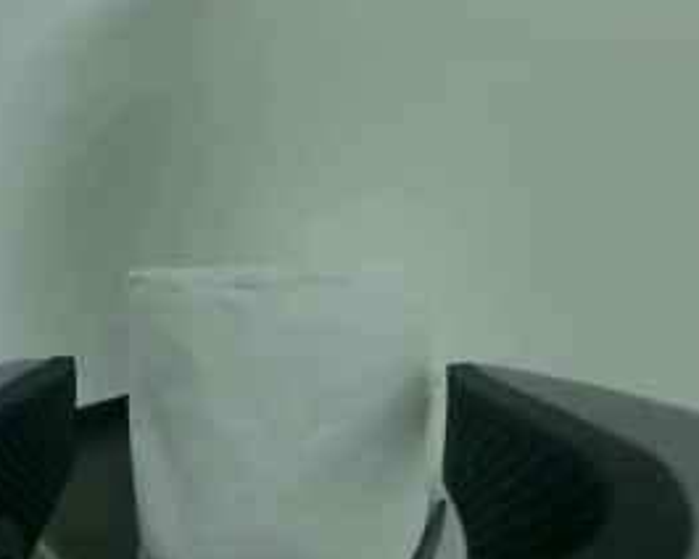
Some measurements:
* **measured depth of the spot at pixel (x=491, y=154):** 5.7 inches
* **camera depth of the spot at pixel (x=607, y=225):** 5.1 inches
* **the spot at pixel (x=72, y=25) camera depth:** 10.4 inches
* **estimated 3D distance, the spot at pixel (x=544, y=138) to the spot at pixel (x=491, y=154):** 0.8 inches
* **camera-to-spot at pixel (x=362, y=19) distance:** 6.2 inches
